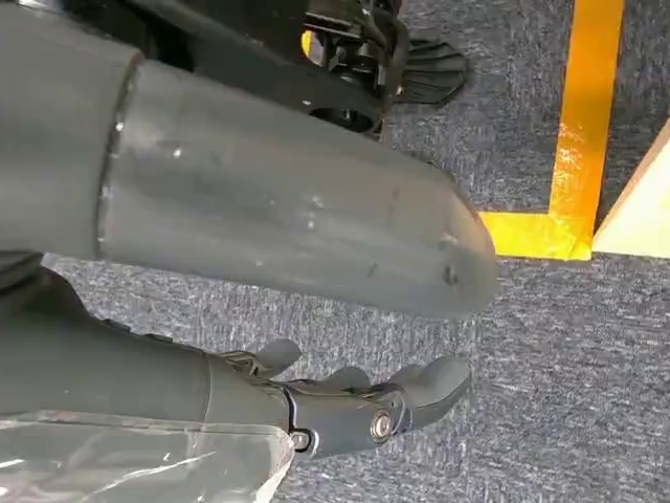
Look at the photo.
In the real scene, the spot at x=514, y=377 and the spot at x=572, y=408 are separated by 80 mm, point to point.
In camera coordinates, the spot at x=570, y=57 has a depth of 638 mm.
Of the spot at x=514, y=377 and the spot at x=362, y=105, the one farther from the camera is the spot at x=514, y=377.
The camera is separated from the spot at x=572, y=408 by 586 mm.
From the viewpoint of this photo, the spot at x=501, y=473 is 611 mm away.
Along the camera's viewing axis, the spot at x=622, y=250 is 564 mm out.
By my estimate, the spot at x=615, y=147 is 602 mm from the camera.
Measured in 3D, the distance from the spot at x=362, y=105 to the spot at x=622, y=250 is 447 mm.
